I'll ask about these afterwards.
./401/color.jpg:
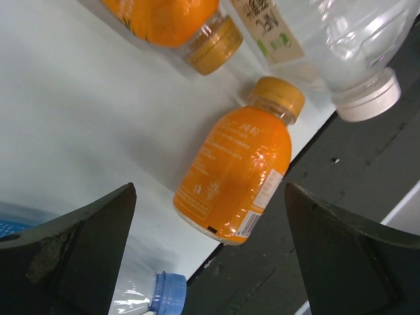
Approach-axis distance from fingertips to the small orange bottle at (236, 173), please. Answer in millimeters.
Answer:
17 millimeters
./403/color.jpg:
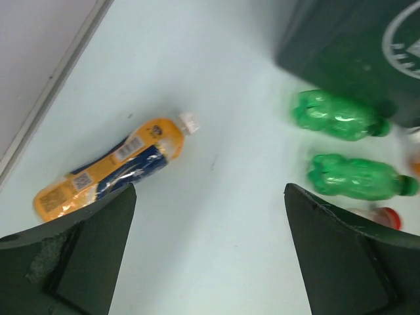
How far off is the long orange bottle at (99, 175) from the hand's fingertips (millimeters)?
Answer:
197 millimeters
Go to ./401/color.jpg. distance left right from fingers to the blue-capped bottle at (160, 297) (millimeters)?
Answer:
left by 39 millimeters
